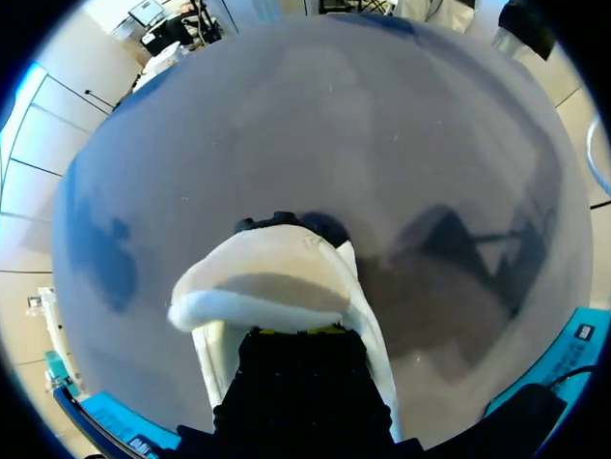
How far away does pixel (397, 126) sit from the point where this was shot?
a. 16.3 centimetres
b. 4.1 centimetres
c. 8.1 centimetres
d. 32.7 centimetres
a.
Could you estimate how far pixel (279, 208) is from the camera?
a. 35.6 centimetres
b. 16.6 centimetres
b.
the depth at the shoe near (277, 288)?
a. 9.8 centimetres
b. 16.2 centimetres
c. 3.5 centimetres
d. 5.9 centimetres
d.
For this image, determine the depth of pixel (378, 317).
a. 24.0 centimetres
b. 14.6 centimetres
b.
